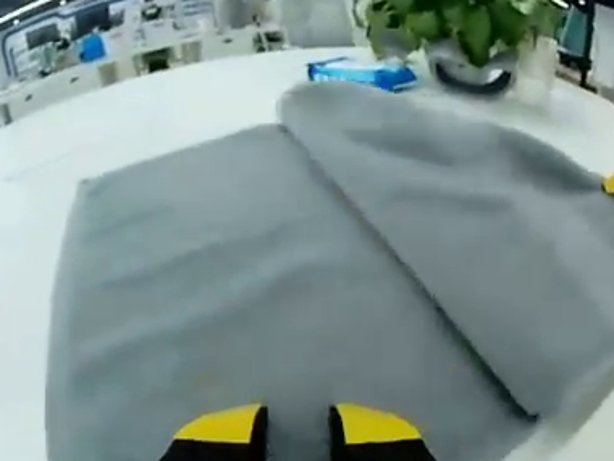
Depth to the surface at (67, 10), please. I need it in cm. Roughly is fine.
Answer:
Its depth is about 357 centimetres.
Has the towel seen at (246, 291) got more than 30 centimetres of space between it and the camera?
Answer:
no
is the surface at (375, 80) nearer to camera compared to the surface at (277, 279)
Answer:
no
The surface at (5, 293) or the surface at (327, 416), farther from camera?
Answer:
That's the surface at (5, 293).
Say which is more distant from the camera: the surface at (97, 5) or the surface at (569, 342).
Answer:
Probably the surface at (97, 5).
